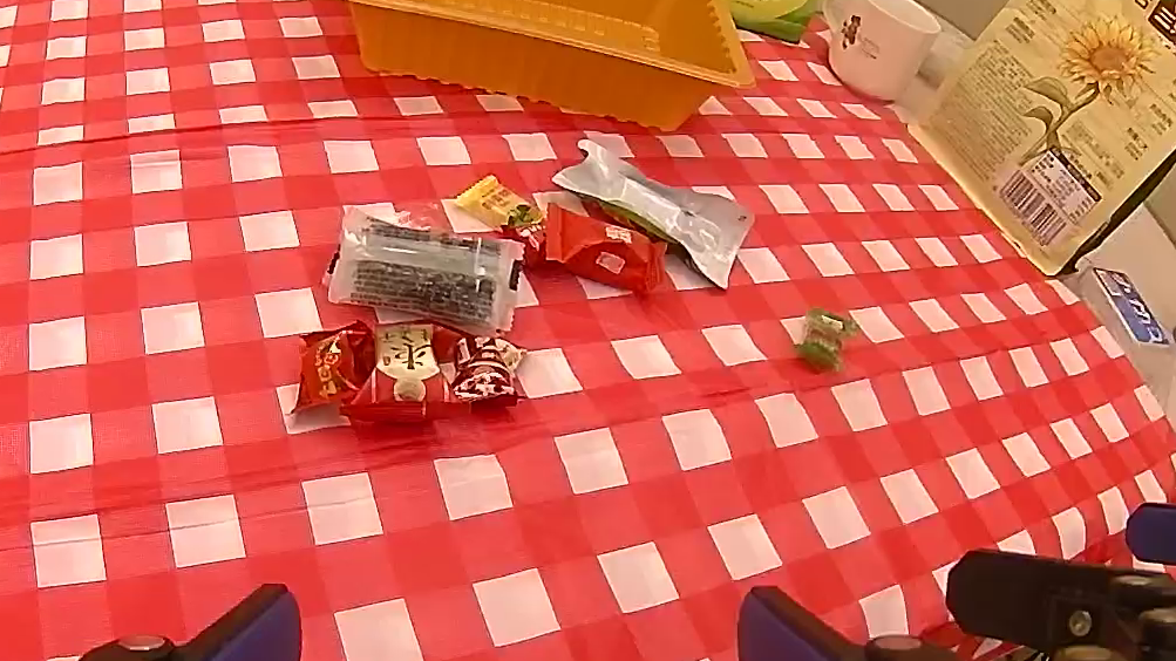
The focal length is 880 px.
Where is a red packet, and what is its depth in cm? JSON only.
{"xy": [603, 246], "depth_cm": 44.0}
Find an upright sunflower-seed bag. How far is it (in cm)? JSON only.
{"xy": [1083, 90], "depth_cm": 54.9}
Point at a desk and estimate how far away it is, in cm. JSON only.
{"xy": [75, 348], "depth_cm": 35.6}
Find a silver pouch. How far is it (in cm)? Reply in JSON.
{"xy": [661, 208], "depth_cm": 47.7}
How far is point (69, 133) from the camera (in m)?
0.442
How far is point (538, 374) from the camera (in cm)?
40.9
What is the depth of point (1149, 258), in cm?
68.0
